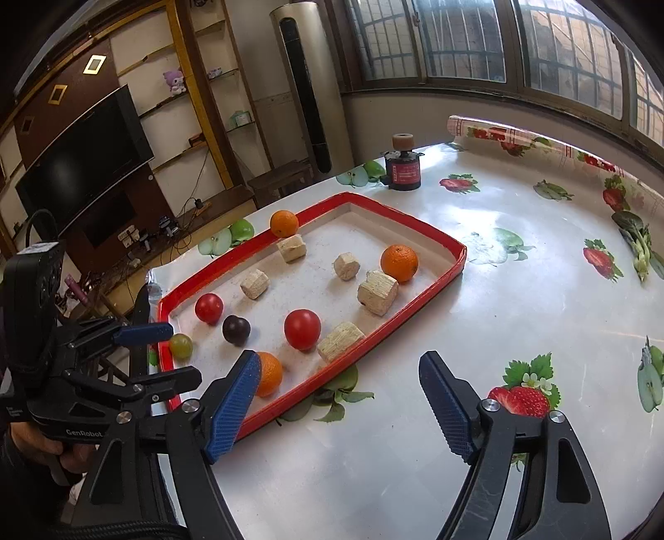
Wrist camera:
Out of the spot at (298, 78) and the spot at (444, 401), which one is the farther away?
the spot at (298, 78)
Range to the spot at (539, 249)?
9.5 in
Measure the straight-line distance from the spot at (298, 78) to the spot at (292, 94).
6.4 in
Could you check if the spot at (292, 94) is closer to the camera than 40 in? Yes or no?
no
